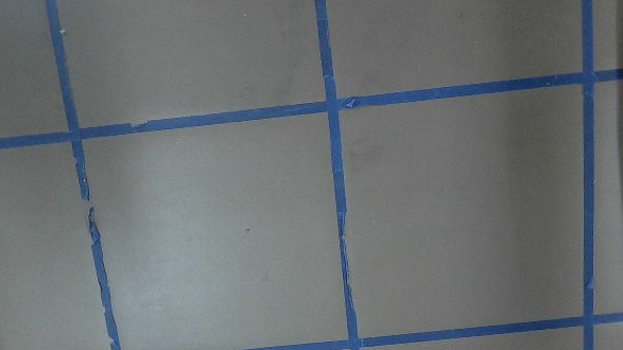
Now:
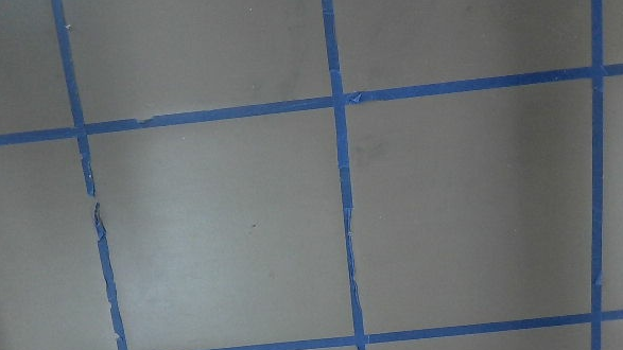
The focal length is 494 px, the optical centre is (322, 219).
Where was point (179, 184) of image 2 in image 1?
[174, 188]
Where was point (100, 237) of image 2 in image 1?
[94, 241]
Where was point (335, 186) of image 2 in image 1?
[329, 190]
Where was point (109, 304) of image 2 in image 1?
[103, 309]
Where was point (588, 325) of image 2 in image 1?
[580, 328]
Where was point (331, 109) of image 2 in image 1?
[325, 114]
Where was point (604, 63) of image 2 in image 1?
[595, 69]
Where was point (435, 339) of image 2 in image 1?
[429, 343]
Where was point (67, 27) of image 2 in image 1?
[61, 31]
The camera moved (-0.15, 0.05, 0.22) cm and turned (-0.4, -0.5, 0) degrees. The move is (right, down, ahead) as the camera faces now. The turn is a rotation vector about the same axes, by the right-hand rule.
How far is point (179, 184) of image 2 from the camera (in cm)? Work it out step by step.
Match in image 1: (174, 188)
Lens distortion: small
Corrected for the turn = (174, 188) rotated by (0.4, 0.5, 0) degrees = (179, 185)
Disparity in y = 185 - 184 = 1 px, too small to triangulate
Estimated depth: about 47.5 cm
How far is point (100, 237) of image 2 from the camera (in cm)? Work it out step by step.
Match in image 1: (94, 241)
Lens distortion: small
Corrected for the turn = (94, 241) rotated by (0.4, 0.5, 0) degrees = (99, 237)
Disparity in x = 99 - 100 = -1 px, too small to triangulate
Estimated depth: about 48.7 cm
